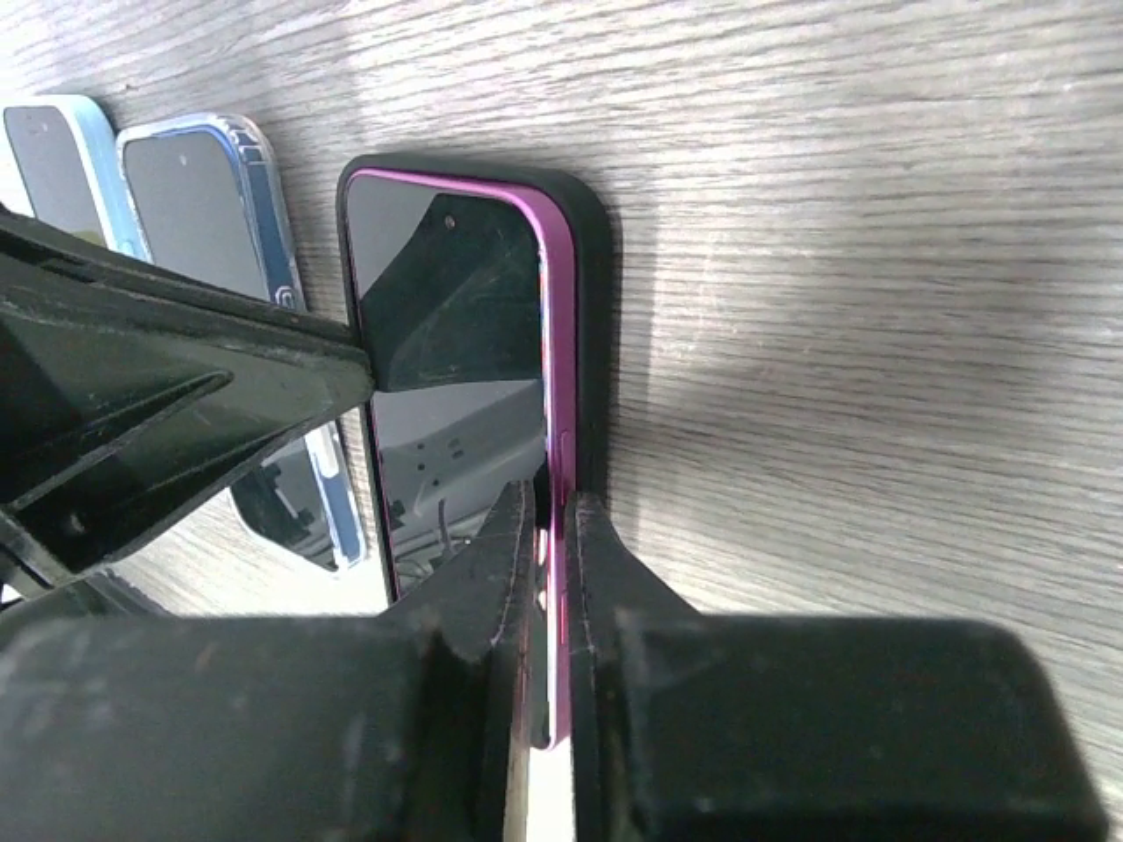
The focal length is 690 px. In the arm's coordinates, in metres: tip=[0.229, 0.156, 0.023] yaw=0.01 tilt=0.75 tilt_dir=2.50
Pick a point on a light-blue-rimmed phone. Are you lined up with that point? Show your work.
Light-blue-rimmed phone: at (60, 171)
Spot straight below the gripper: (551, 503)
Offset right in the picture ≈ -0.227 m
Offset up in the picture ≈ 0.054 m
Picture right, in the arm's axes = (cos(yaw), sin(yaw)) = (cos(0.01), sin(0.01)) = (1.000, 0.010)
Picture up, in the arm's axes = (-sin(yaw), cos(yaw)) = (-0.010, 1.000)
Move = offset right × picture right + offset up × picture up = -0.227 × (1.000, 0.010) + 0.054 × (-0.010, 1.000) = (-0.228, 0.052) m
Target = tip + move = (0.229, 0.156) + (-0.228, 0.052) = (0.001, 0.208) m
Distance to move = √((-0.228)² + 0.052²) = 0.234 m
Lined up (within 0.02 m)? 0.234 ≥ 0.02, so no
